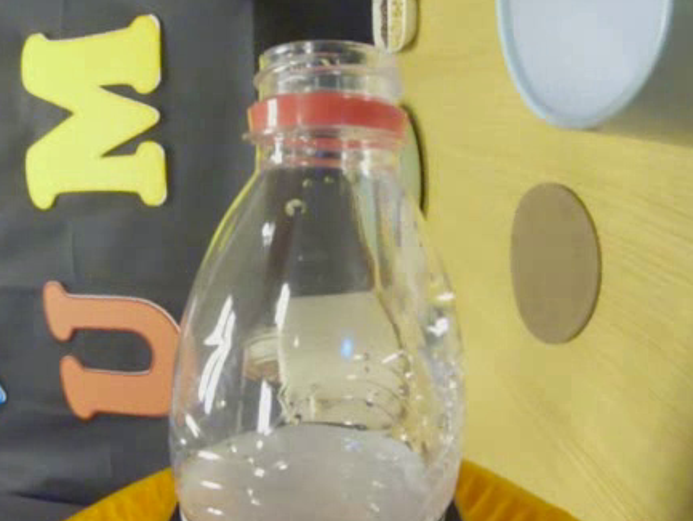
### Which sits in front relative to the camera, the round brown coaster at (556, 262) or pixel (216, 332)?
pixel (216, 332)

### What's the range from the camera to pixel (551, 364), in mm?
316

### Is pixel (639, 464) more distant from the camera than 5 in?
yes

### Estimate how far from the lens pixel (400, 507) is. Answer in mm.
89

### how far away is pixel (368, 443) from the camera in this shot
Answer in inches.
3.5

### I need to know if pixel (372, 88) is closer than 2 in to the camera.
no

